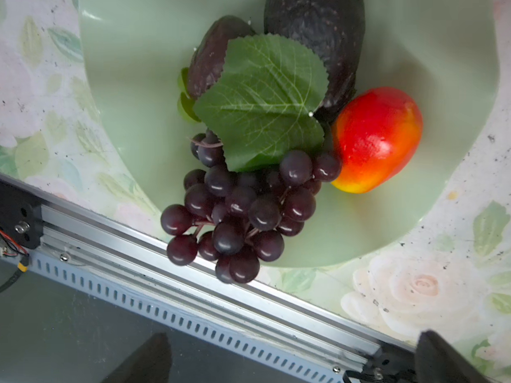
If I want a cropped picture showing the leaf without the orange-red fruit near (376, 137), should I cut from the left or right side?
right

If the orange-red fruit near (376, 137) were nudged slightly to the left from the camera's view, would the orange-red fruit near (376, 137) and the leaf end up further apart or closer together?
closer together

